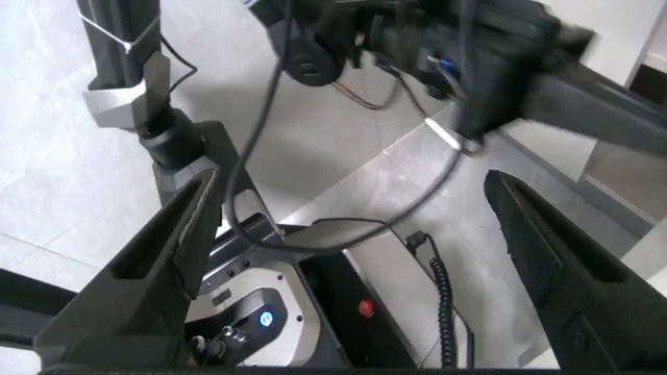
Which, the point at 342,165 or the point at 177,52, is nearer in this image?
the point at 177,52

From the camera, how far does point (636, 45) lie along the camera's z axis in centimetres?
44.7

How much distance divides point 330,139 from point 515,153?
0.468 meters

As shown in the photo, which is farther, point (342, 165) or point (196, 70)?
point (342, 165)

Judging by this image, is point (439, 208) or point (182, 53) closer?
point (182, 53)

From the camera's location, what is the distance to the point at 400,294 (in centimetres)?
69.3

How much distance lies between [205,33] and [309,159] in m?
0.406

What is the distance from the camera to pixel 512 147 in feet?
2.826

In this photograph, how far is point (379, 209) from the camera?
94.4cm

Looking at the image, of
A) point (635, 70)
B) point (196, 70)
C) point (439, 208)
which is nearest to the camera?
point (635, 70)

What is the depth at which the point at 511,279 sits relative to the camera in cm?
74.4

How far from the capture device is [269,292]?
48.4cm

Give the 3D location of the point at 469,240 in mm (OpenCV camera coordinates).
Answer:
(329, 127, 817)

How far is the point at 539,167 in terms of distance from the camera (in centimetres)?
80.7

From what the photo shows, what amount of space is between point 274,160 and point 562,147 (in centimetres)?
62.9

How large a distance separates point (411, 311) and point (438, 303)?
5.6 centimetres

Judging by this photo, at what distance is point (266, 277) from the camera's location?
49.7cm

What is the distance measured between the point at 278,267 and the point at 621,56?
57.0cm

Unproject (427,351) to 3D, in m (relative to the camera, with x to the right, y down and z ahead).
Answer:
(0.178, 0.307, 0.633)

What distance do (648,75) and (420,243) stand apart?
0.475 metres

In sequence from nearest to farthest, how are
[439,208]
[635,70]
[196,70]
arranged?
[635,70] < [196,70] < [439,208]

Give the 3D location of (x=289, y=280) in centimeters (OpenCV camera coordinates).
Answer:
(-6.2, 13.4, 48.6)

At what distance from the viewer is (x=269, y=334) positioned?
454 millimetres
